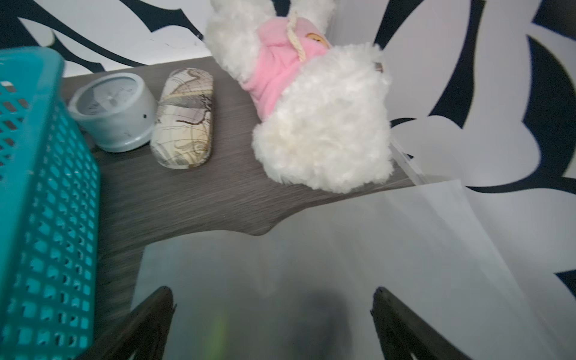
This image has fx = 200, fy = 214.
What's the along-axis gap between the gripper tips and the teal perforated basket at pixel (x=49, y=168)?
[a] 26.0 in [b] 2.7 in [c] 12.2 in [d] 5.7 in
b
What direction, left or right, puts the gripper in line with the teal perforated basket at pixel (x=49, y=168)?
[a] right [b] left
b
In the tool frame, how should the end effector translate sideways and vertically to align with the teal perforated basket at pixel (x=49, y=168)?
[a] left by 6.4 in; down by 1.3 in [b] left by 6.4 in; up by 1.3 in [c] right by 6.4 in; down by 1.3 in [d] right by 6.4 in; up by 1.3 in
b
